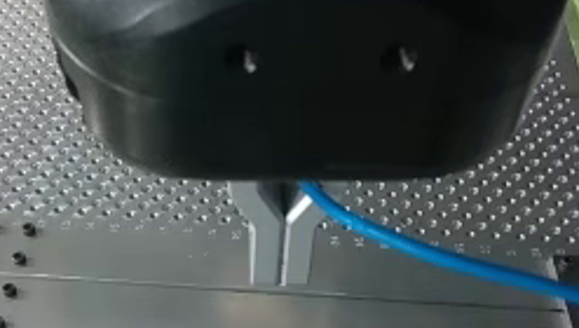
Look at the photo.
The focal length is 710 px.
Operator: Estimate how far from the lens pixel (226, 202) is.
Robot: About 59.8cm.
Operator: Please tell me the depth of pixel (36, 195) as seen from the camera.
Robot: About 58.4cm.
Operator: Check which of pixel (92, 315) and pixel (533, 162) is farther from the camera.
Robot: Pixel (533, 162).
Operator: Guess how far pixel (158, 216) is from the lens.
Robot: About 58.0cm.
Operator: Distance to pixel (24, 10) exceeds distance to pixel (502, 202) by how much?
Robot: About 15.4cm.
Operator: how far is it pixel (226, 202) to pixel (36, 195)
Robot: About 16.0cm.
